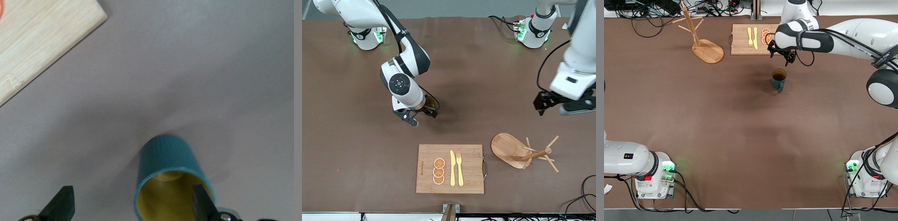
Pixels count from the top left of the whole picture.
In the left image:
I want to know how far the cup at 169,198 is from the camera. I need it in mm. 250 mm
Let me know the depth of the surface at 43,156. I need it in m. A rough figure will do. 0.29 m
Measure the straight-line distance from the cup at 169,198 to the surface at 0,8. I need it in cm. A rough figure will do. 30 cm
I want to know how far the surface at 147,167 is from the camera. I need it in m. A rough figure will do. 0.21 m
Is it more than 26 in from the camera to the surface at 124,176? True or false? false
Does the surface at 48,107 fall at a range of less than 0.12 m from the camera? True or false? false
